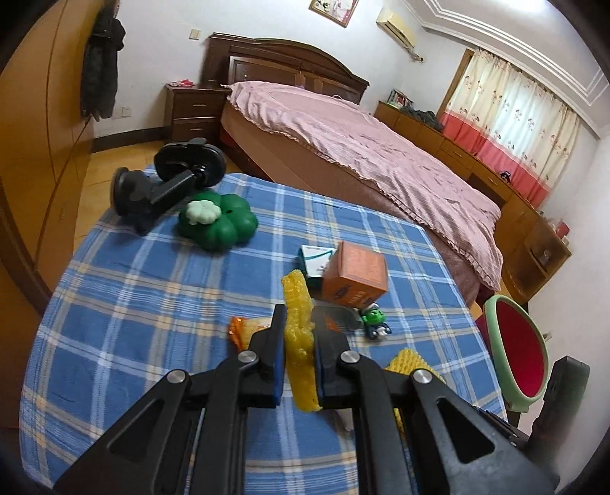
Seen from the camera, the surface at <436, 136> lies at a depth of 2.5 meters.
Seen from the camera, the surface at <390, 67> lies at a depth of 2.4 meters.
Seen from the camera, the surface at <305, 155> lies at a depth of 1.0 meters.
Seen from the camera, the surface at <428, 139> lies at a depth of 2.5 meters.
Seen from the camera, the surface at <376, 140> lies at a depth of 1.4 meters.
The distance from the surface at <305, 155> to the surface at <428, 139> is 2.5 meters.
